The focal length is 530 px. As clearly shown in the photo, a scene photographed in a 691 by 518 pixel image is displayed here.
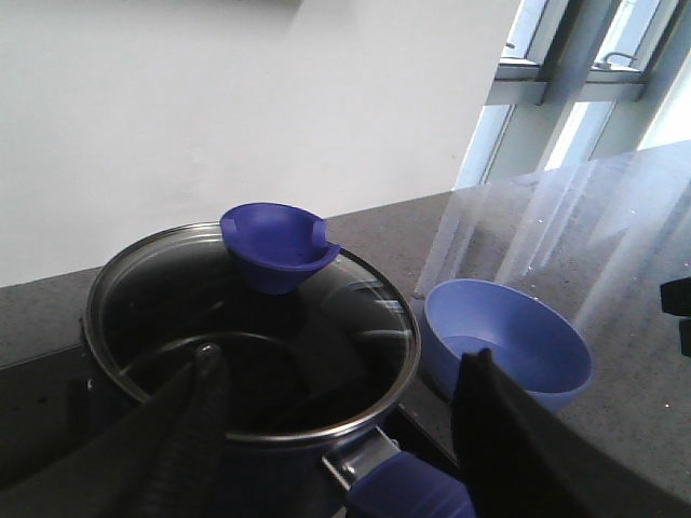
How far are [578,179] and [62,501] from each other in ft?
3.960

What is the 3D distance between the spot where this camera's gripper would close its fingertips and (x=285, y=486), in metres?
0.138

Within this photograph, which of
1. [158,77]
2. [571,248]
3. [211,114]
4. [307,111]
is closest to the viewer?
[158,77]

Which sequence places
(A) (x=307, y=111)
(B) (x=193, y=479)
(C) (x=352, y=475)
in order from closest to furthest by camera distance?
(B) (x=193, y=479) < (C) (x=352, y=475) < (A) (x=307, y=111)

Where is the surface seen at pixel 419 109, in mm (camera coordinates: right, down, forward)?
(101, -176, 733)

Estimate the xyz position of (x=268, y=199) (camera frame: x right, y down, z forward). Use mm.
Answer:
(-91, -45, 624)

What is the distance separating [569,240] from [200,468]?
841mm

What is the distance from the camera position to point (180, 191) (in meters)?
0.533

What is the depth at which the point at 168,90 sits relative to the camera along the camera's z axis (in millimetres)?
469

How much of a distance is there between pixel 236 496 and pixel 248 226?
12.4 cm

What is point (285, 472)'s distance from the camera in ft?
0.734

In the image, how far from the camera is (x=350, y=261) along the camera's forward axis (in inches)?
13.64

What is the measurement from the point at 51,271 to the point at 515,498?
0.492 meters

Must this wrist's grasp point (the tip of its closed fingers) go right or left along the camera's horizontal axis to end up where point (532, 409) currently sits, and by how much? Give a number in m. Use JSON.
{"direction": "right", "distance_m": 0.031}

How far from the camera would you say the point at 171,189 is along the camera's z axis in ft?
1.716

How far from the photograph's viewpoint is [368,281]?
1.110 feet

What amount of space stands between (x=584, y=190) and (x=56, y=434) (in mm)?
1015

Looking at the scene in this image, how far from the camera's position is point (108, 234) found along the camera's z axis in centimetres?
50.0

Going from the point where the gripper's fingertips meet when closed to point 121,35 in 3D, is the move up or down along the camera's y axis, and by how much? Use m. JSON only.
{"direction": "up", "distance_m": 0.192}

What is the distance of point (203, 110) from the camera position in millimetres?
504

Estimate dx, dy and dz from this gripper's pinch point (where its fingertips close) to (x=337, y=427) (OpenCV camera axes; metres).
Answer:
(-0.003, 0.047, 0.107)

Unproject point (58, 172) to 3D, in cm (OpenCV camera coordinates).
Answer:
(-23.5, -5.4, 43.9)

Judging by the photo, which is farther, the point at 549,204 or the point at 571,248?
the point at 549,204

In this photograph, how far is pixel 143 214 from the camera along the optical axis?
51.5 centimetres

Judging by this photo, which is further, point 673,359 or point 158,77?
point 673,359

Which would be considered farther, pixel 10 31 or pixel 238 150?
pixel 238 150
